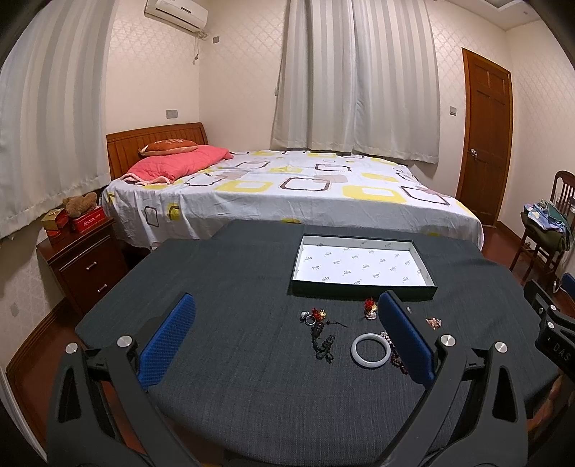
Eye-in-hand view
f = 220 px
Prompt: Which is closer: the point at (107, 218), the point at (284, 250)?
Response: the point at (284, 250)

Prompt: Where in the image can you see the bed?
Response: (288, 187)

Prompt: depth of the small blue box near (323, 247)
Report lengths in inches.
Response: I don't see the small blue box anywhere in the frame.

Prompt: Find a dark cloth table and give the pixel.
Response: (234, 280)

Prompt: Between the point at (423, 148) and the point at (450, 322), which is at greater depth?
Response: the point at (423, 148)

